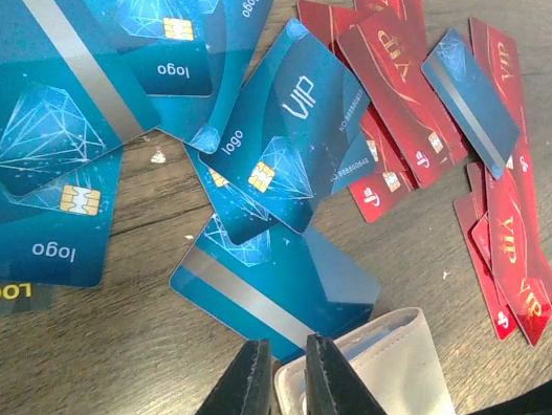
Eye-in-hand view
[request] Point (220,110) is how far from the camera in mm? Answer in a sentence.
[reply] It's roughly 161 millimetres from the lens.
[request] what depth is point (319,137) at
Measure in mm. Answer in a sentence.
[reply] I'd say 184 millimetres.
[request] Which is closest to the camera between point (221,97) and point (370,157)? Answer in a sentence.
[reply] The nearer one is point (221,97).
